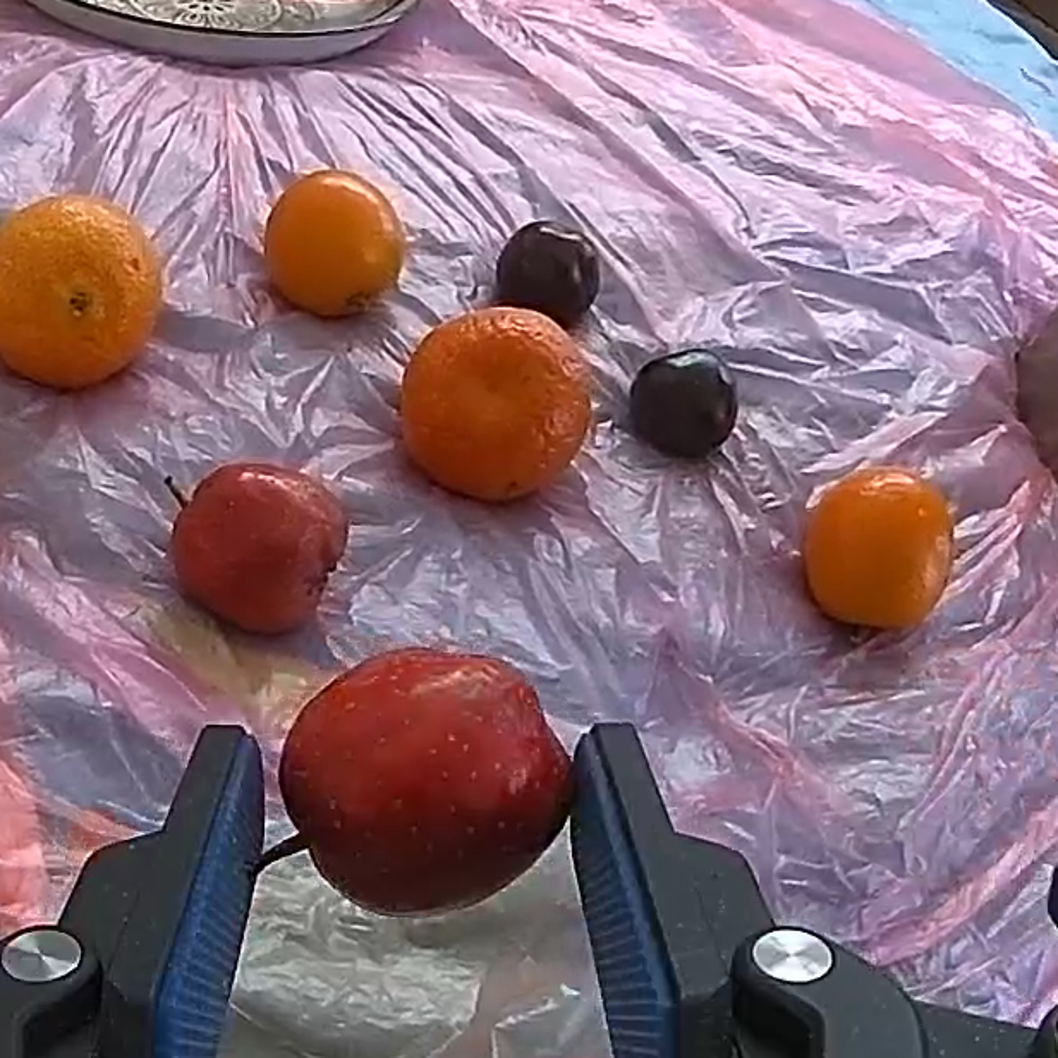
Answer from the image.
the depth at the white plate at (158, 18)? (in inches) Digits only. 14.6
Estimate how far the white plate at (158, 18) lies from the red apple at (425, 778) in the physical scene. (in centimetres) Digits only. 35.1
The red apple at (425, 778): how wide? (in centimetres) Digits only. 2.9
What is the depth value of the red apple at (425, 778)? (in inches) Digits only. 4.2
